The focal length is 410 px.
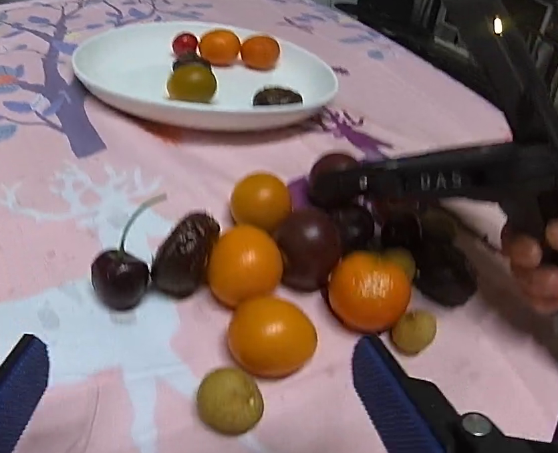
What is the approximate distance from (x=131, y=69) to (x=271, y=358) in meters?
0.332

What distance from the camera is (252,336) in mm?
163

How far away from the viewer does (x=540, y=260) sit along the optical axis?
19.3 centimetres

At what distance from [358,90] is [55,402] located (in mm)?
439

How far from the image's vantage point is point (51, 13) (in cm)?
47.6

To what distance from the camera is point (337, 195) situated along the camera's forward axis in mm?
246

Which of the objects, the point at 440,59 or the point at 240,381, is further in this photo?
the point at 440,59

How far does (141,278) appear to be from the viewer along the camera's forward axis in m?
0.179

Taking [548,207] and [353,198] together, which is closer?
[548,207]

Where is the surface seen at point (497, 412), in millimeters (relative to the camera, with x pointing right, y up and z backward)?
(123, -97, -184)

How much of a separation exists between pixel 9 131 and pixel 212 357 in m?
0.240

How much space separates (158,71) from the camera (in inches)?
15.12

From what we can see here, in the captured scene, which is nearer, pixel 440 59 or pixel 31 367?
pixel 31 367

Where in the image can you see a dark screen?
(528, 11)

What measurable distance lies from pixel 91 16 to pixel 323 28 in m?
0.385

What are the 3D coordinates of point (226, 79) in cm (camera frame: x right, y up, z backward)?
(-5.0, 15.1, -40.0)

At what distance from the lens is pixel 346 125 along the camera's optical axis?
383 mm

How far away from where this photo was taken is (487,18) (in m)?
0.164
